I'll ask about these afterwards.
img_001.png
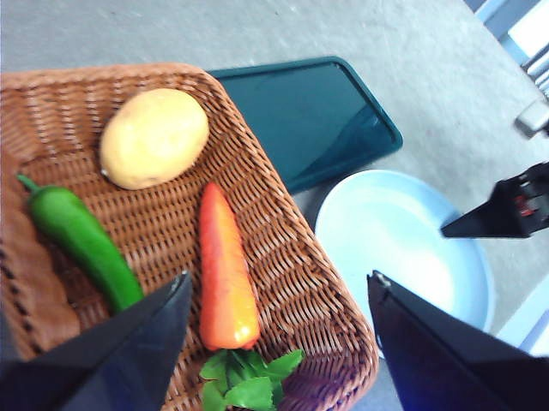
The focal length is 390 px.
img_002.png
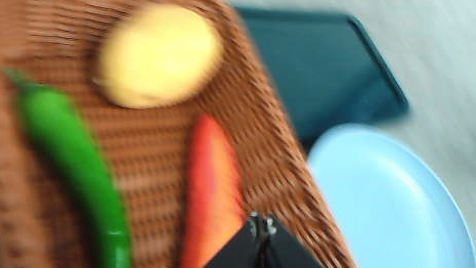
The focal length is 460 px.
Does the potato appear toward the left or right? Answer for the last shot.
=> Left.
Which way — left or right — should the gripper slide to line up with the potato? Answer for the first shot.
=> Left.
